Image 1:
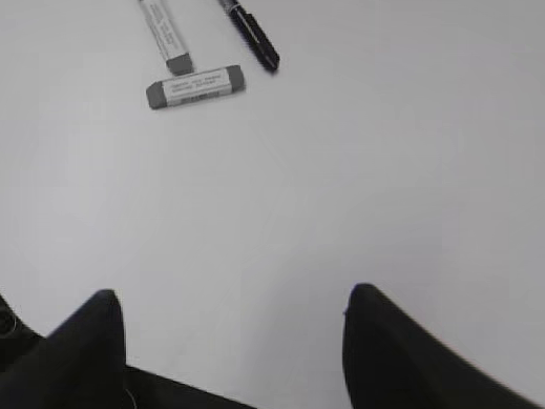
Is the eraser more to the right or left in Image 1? Left.
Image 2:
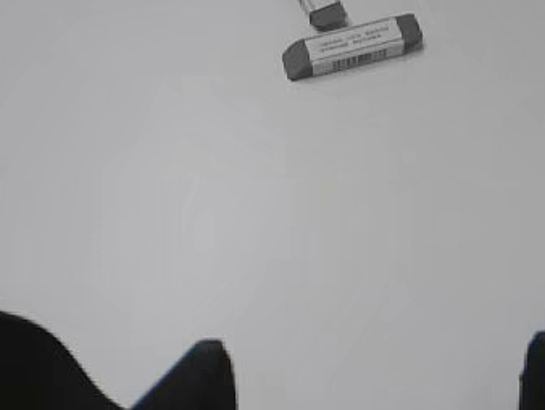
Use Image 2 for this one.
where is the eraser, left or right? Right.
